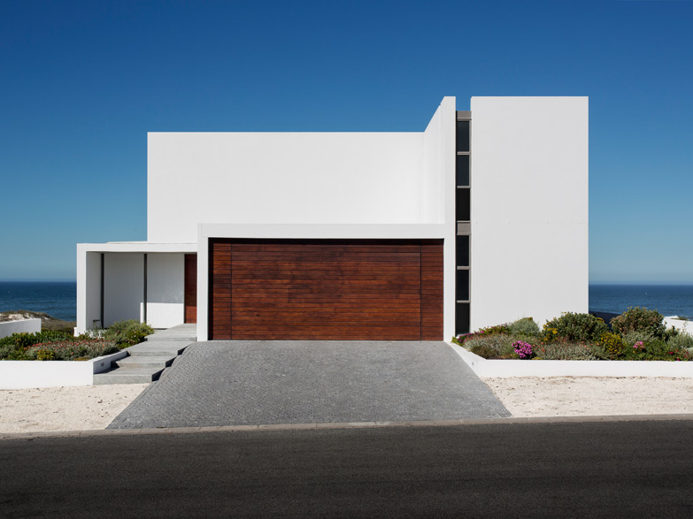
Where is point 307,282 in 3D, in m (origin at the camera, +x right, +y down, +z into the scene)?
(-0.95, 0.57, 13.33)

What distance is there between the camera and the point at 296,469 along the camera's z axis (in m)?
5.90

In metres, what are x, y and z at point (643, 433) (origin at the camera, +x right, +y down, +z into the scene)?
(3.92, 2.30, 7.25)

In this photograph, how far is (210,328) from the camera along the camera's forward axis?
13059 mm

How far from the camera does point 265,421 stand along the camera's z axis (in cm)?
799

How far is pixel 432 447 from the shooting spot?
6.70 metres

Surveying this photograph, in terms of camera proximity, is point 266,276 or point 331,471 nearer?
point 331,471

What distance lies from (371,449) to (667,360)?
7541mm

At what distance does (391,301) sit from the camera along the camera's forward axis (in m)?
13.3

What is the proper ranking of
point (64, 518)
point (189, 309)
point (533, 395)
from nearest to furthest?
point (64, 518), point (533, 395), point (189, 309)

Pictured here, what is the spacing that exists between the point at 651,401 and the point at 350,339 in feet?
21.4

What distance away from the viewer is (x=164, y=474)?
5756 millimetres

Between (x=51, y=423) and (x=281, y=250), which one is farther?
(x=281, y=250)

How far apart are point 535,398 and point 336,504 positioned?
528 cm

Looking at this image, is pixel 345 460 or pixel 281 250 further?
pixel 281 250

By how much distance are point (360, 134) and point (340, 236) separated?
423cm

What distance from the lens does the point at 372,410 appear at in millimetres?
8490

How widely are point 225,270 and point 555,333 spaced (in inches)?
304

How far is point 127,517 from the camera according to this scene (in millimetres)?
4678

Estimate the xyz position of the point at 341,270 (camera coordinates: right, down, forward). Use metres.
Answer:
(-0.13, 0.28, 13.37)

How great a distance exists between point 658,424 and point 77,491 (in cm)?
739

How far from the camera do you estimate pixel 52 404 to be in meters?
8.83

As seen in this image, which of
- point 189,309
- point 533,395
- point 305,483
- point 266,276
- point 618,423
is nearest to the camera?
point 305,483
